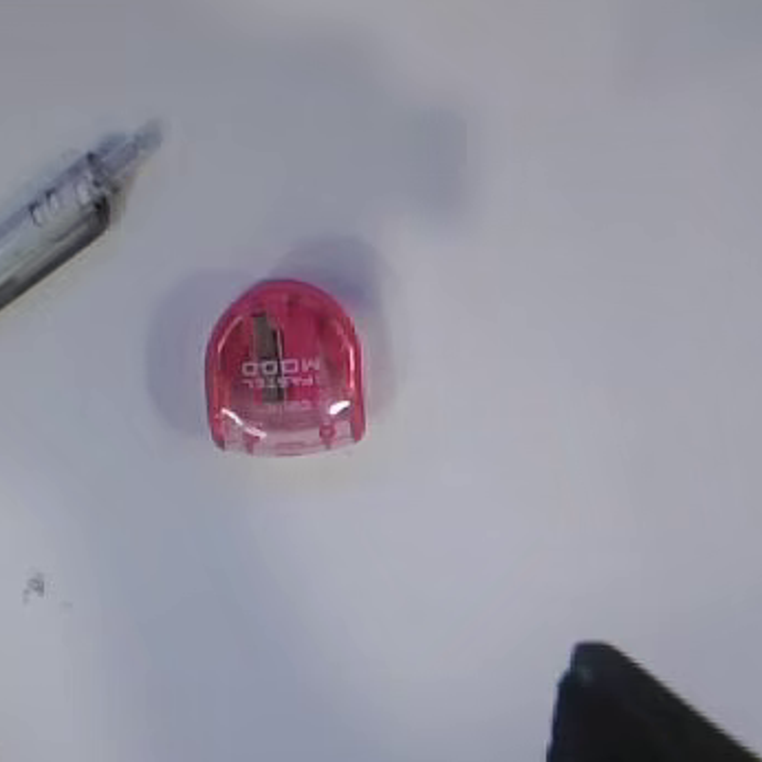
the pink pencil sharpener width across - 36 mm
